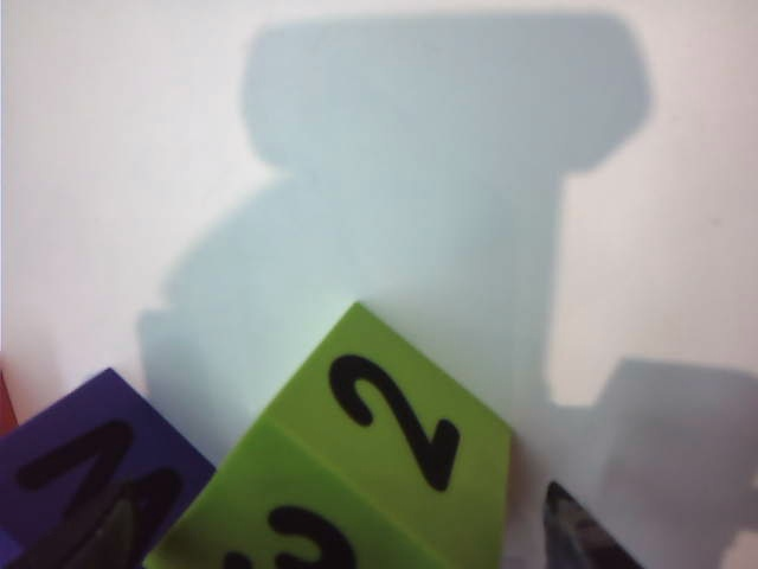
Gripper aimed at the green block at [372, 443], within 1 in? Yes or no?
yes
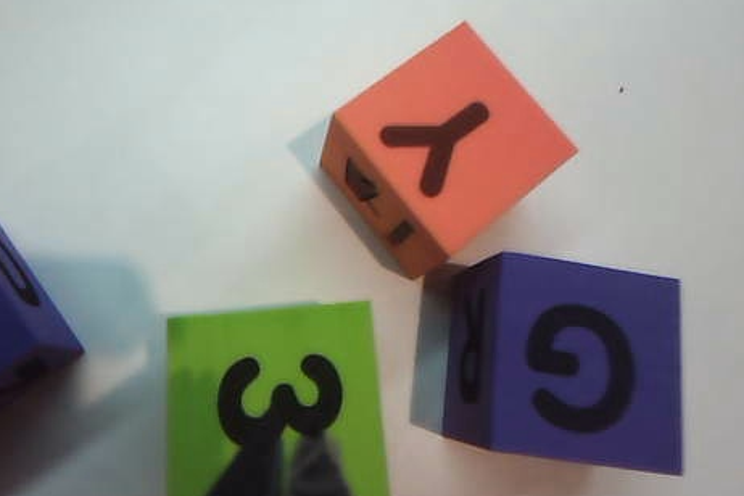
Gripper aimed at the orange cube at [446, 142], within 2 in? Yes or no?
yes
